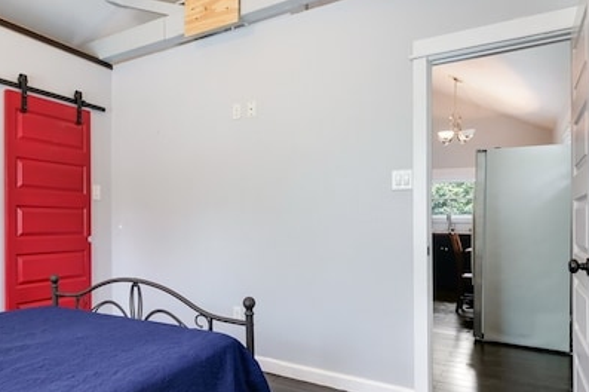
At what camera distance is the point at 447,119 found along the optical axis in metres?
7.46

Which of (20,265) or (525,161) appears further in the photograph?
(525,161)

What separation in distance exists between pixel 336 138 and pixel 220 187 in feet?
3.15

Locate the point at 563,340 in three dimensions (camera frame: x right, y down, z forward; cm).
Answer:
(218, 120, 358)

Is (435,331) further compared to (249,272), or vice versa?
(435,331)

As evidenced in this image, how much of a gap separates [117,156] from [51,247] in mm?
1002

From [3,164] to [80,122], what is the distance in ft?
2.41

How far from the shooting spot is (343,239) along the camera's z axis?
2699mm

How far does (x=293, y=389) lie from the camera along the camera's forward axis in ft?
8.51

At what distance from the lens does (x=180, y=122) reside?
3366 millimetres

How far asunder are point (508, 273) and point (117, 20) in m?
3.97

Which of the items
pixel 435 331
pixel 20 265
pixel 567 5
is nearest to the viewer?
pixel 567 5

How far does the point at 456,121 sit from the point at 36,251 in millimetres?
5236

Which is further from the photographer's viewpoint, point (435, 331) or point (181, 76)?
point (435, 331)

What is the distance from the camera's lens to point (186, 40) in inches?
130

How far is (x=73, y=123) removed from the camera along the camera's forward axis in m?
3.31

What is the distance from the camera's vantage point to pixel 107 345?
149cm

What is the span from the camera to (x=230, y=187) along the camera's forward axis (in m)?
3.10

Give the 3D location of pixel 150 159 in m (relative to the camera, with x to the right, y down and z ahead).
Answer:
(-1.24, -0.30, 3.49)

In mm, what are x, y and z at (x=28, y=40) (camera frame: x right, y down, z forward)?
(-2009, -1162, 3069)

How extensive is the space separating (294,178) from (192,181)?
0.90 meters

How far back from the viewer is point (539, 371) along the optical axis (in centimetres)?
309

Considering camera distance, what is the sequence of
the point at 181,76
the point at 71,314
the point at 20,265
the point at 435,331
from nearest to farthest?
1. the point at 71,314
2. the point at 20,265
3. the point at 181,76
4. the point at 435,331
